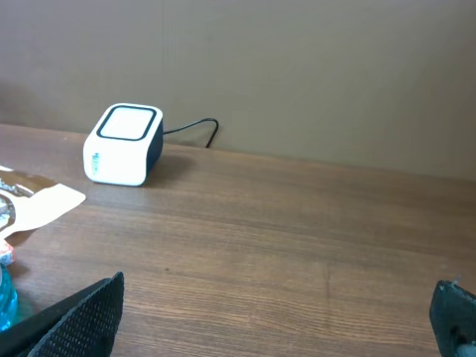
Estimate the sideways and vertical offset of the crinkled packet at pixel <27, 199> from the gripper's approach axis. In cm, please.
30.7 cm left and 11.5 cm down
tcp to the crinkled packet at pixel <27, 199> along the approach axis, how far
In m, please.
~0.269 m
